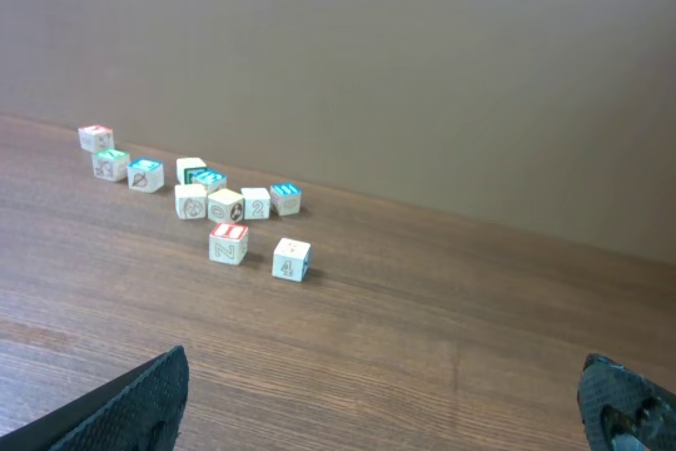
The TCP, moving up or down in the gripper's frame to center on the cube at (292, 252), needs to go 4.7 inches down.
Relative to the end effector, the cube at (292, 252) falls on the left.
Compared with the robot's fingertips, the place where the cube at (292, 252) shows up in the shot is higher.
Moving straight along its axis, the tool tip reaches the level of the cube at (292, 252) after 11.0 inches.
